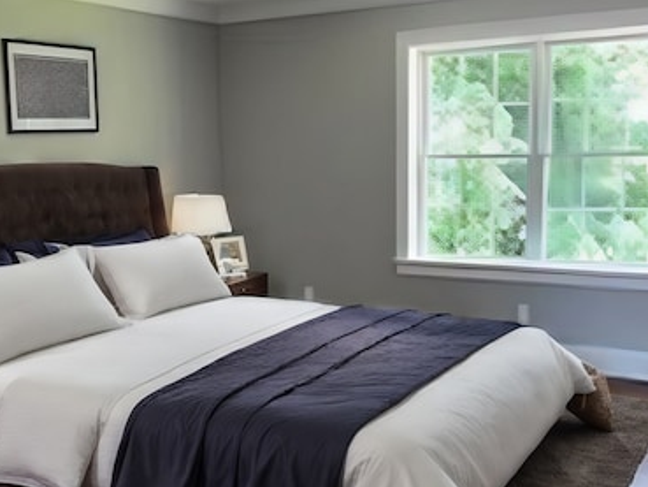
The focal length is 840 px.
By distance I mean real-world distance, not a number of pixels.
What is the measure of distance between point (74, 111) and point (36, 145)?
35 centimetres

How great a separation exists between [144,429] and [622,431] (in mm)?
2390

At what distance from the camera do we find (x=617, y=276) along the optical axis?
4859mm

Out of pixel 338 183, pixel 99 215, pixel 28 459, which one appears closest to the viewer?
pixel 28 459

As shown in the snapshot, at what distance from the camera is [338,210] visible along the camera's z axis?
5818 millimetres

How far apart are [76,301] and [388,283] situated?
240 cm

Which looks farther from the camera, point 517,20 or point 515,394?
point 517,20

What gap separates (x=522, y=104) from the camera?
5188mm

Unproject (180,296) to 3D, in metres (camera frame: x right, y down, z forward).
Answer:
(-0.78, 0.29, 4.51)

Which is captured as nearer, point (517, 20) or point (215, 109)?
point (517, 20)

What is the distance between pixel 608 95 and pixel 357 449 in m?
3.22

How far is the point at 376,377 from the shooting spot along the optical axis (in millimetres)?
3109

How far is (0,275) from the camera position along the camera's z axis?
376 cm

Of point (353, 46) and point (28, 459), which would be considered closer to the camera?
point (28, 459)

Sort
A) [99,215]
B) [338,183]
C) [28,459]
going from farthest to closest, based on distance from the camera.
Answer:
[338,183]
[99,215]
[28,459]

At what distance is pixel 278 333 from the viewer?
3869 millimetres

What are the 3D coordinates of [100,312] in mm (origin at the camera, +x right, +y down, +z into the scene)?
(-1070, 330, 4006)

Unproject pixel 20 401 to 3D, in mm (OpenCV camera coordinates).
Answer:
(-1150, 599, 3142)

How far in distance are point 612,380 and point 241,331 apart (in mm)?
2365

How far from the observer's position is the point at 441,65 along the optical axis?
215 inches

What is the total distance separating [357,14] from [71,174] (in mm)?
2143

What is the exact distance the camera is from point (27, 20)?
15.3 feet

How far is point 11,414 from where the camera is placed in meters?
3.14
